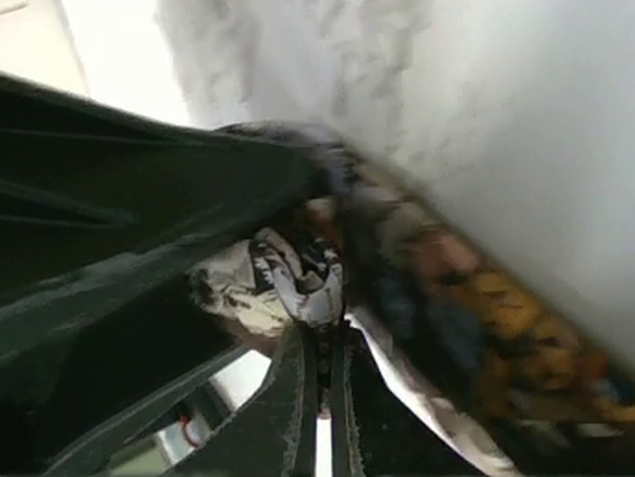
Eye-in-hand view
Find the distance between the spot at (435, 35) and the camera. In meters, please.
0.103 m.
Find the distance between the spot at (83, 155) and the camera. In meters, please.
0.146 m.
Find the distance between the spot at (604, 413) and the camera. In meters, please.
0.096 m.
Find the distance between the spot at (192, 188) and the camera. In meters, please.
0.140 m.
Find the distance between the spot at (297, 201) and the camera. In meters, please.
0.142 m.
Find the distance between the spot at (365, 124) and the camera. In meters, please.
0.132 m.
